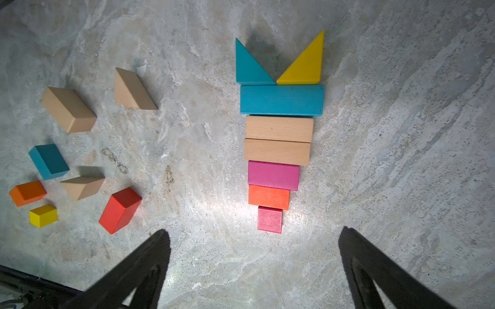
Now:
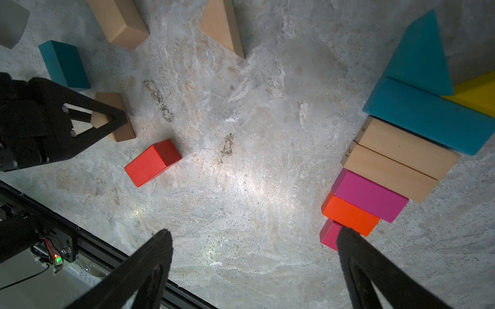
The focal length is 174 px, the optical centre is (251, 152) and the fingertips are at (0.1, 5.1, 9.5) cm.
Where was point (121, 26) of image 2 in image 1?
[72, 120]
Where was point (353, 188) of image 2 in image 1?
[260, 173]
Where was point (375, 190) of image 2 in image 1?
[274, 169]
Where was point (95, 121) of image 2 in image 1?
[76, 193]
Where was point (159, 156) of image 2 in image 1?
[118, 202]
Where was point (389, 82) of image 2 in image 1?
[243, 88]
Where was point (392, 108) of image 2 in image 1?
[252, 104]
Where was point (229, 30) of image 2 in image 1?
[132, 97]
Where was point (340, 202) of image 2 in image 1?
[257, 188]
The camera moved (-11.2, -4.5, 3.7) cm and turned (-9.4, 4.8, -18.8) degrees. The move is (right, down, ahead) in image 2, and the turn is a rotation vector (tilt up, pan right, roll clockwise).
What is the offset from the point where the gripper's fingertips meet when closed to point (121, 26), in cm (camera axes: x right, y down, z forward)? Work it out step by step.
In image 1: (72, 120)
Lens distortion: small
Corrected for the turn = (72, 120) rotated by (9.4, -4.8, 18.8) degrees = (52, 14)
Shift in x = 52 - 121 = -69 px
Pixels from centre = 52 - 251 = -199 px
Depth = (focal length × move right - pixels from centre × move ahead) / shift = (174 × (-11.2) - (-199) × 3.7) / (-69) = (-1948.8 - (-736.3)) / (-69) = -1212.5 / (-69) = 17.6 cm
Right of the camera ≈ -13.3 cm
Down from the camera ≈ -12.0 cm
From the fingertips = (right, down, depth) - fingertips = (-13.3, -12.0, 17.6) - (0.1, 5.1, 9.5) = (-13.4, -17.1, 8.1) cm
Between the fingers? no
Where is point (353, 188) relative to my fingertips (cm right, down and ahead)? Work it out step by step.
In image 1: (260, 173)
Lens distortion: small
Corrected for the turn = (260, 173) rotated by (9.4, -4.8, 18.8) degrees = (243, 144)
Shift in x = 243 - 353 = -110 px
Pixels from centre = 243 - 251 = -8 px
Depth = (focal length × move right - pixels from centre × move ahead) / shift = (174 × (-11.2) - (-8) × 3.7) / (-110) = (-1948.8 - (-29.6)) / (-110) = -1919.2 / (-110) = 17.4 cm
Right of the camera ≈ 10.1 cm
Down from the camera ≈ 3.3 cm
From the fingertips = (right, down, depth) - fingertips = (10.1, 3.3, 17.4) - (0.1, 5.1, 9.5) = (10.0, -1.8, 7.9) cm
Between the fingers? no
